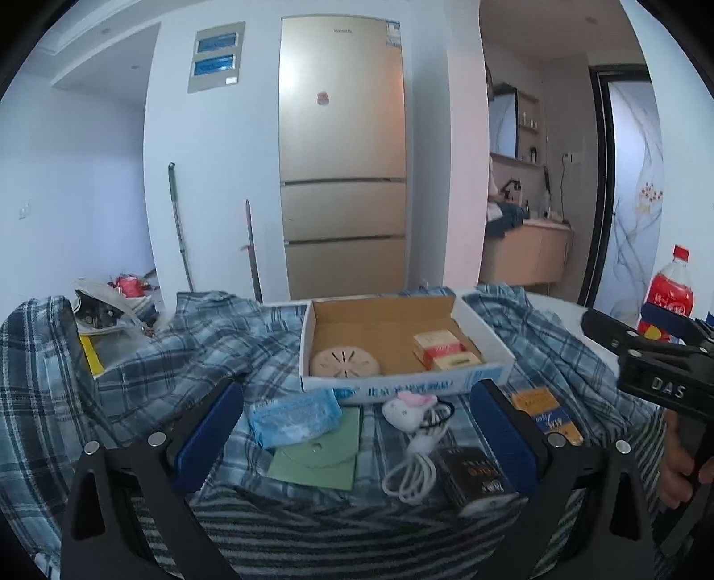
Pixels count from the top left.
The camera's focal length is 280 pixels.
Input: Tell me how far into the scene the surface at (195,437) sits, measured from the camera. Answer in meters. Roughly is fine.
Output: around 0.06 m
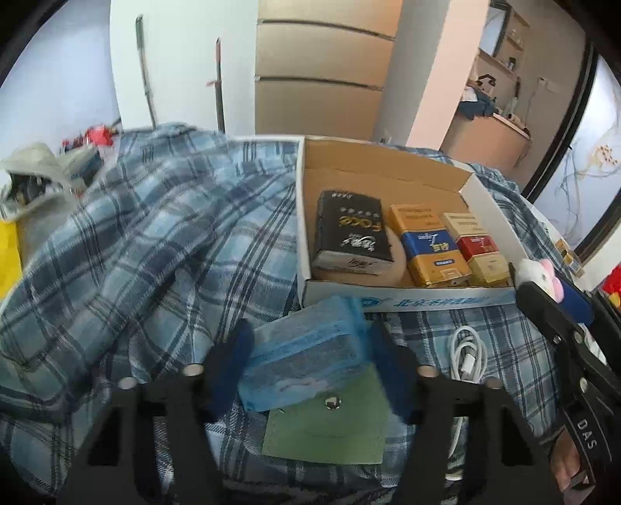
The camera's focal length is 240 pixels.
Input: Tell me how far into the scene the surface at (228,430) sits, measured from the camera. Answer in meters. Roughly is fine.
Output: around 0.11 m
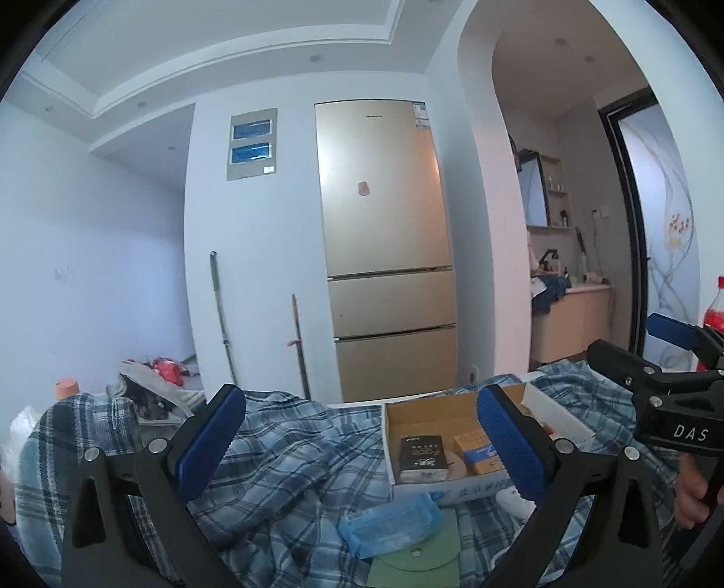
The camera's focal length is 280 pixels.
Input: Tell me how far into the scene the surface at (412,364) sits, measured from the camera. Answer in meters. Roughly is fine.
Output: around 1.16 m
